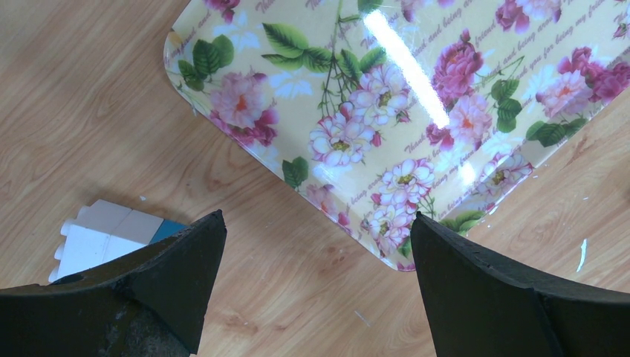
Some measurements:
Prompt: What lateral offset do the fingertips have to make up to be aligned with the floral tray @ 401,102 in cm?
Response: Right by 5.0 cm.

Prompt: What is the remaining forward travel for the fingers to reach the floral tray @ 401,102 in cm?
Response: 7.9 cm.

